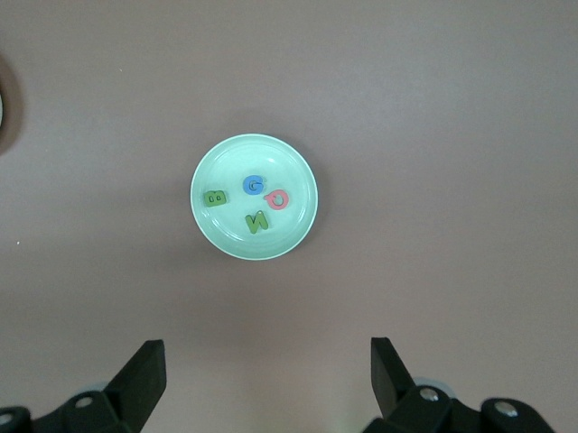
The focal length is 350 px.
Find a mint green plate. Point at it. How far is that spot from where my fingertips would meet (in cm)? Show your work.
Where the fingertips would meet: pixel (268, 345), depth ≈ 16.4 cm
Mint green plate: pixel (254, 188), depth ≈ 56.0 cm
Ahead = object depth − fingertip depth = 56.0 − 16.4 = 39.6 cm
Right of the fingertips ≈ -4.8 cm
Down from the fingertips ≈ -10.6 cm
Total distance = √(ahead² + right² + down²) = √(39.6² + (-4.8)² + (-10.6)²) = 41.3 cm
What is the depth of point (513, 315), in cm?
58.8
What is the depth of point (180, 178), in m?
0.57
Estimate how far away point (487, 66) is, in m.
0.51
